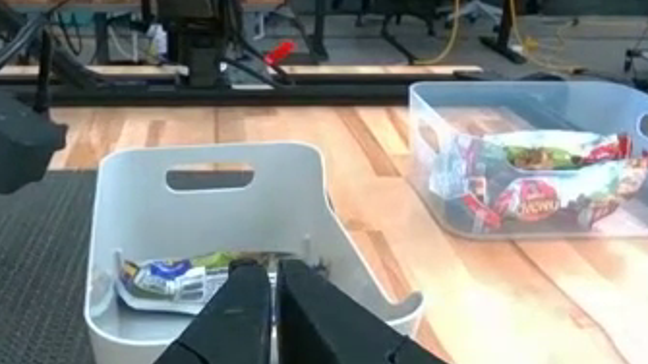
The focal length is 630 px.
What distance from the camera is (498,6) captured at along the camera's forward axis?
4.053 metres

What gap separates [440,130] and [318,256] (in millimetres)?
145

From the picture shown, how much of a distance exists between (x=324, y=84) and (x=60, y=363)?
553 millimetres

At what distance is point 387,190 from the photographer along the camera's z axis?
1.823ft

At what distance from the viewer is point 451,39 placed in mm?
3721

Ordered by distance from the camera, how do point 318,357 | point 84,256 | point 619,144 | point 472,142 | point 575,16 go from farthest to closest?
point 575,16, point 619,144, point 472,142, point 84,256, point 318,357

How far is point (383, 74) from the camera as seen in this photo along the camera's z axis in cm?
84.2

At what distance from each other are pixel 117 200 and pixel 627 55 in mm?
3883

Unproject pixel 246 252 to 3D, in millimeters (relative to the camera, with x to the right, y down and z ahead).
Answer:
(-54, 49, 433)

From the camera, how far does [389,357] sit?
0.074 meters

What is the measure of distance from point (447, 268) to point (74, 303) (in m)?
0.247

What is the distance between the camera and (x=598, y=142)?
497 mm

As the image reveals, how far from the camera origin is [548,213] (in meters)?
0.484

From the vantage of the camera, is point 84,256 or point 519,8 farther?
point 519,8

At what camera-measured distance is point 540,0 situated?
3996 mm

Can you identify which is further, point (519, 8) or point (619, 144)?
point (519, 8)

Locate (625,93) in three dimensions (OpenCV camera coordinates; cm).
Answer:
(25.7, -7.6, 59.2)

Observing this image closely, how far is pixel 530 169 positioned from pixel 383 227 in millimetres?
111

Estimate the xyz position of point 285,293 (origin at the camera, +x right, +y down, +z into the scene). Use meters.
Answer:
(-0.006, 0.016, 0.093)

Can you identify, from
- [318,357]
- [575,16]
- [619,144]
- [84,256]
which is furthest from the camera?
[575,16]

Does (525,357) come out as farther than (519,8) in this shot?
No

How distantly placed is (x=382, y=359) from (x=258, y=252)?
367 millimetres

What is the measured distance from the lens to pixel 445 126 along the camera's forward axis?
47.7 cm
